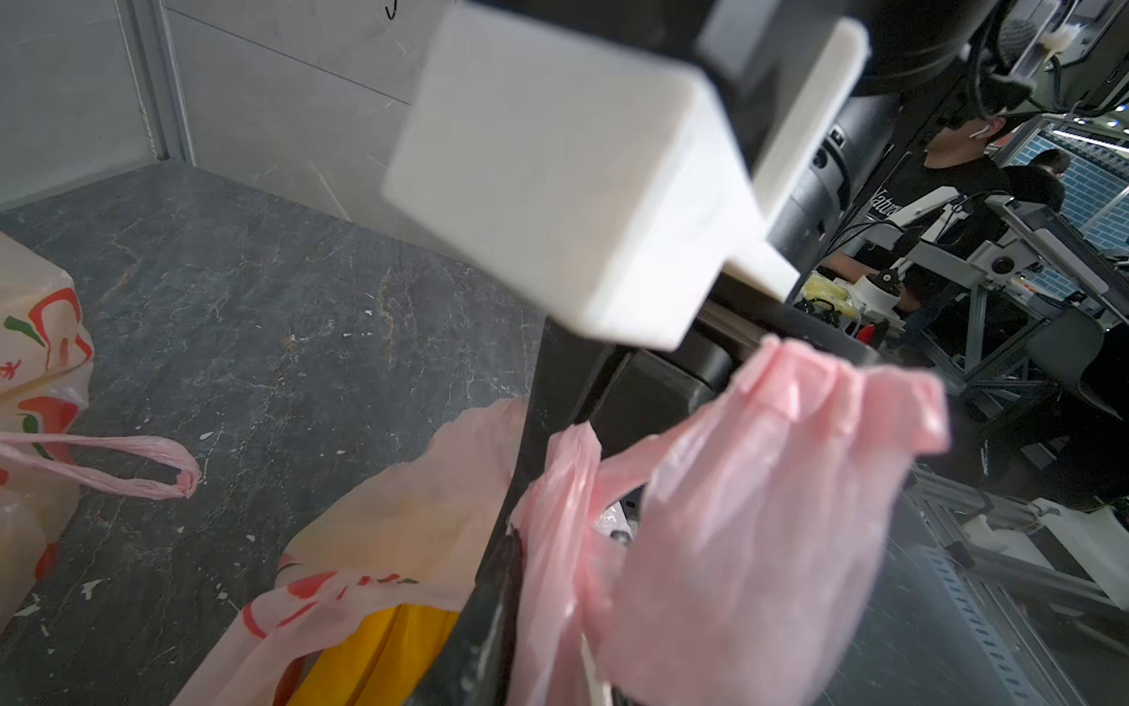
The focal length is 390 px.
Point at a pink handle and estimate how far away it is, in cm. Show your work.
Position in the image: (159, 449)
Endpoints: (99, 489), (100, 437)
Size in pixels = √((100 - 99)² + (489 - 437)²) = 52 px
Real size ≈ 3.9 cm
Depth = focal length × real size / size in pixels = 390 × 3.9 / 52 = 29.2 cm
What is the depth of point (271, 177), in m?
0.658
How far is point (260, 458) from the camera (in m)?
0.338
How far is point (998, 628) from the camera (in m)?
0.479
